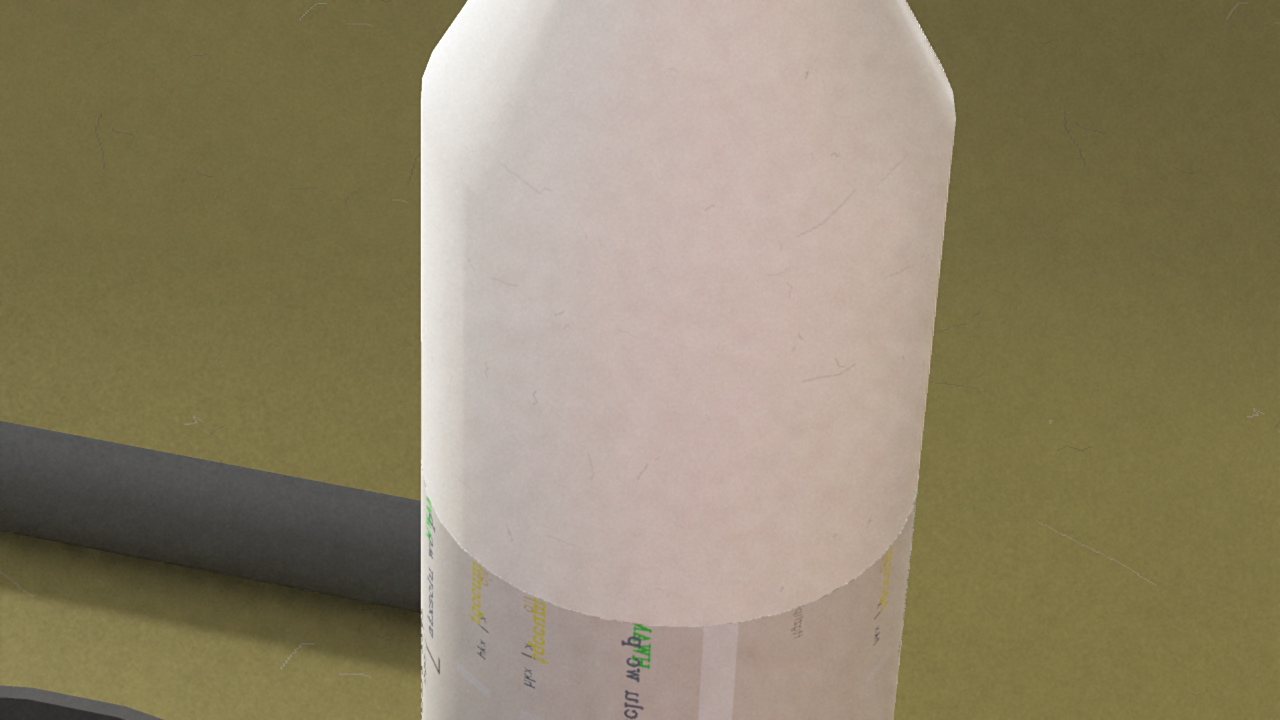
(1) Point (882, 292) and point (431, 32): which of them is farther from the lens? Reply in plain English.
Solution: Point (431, 32), it's more distant.
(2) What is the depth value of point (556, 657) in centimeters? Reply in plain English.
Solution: Close to 65.9 cm.
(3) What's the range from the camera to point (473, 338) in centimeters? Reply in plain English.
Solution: Roughly 63.1 cm from the viewpoint.
